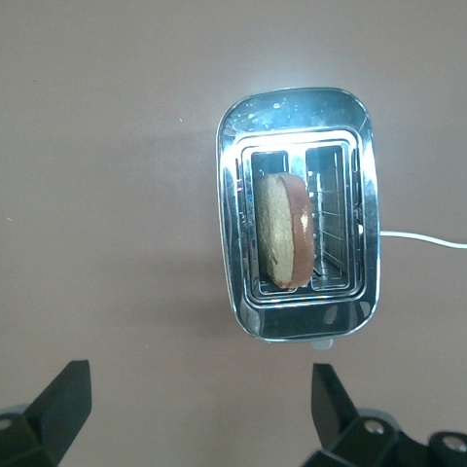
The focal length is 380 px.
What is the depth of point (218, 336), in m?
0.573
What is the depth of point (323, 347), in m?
0.552
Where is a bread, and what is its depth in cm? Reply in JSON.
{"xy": [284, 228], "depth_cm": 32.9}
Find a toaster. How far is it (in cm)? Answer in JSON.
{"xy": [296, 106], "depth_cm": 35.3}
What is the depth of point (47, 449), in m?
0.116
